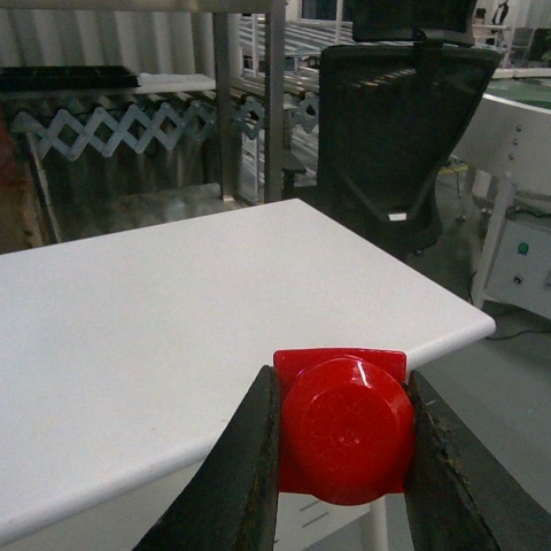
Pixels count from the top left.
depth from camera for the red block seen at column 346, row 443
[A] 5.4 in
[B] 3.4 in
B
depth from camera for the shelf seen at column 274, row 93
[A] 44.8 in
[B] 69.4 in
A
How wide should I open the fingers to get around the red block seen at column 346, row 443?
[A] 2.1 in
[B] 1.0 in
B
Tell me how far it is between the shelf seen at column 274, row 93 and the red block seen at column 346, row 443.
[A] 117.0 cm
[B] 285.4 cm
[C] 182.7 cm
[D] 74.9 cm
A
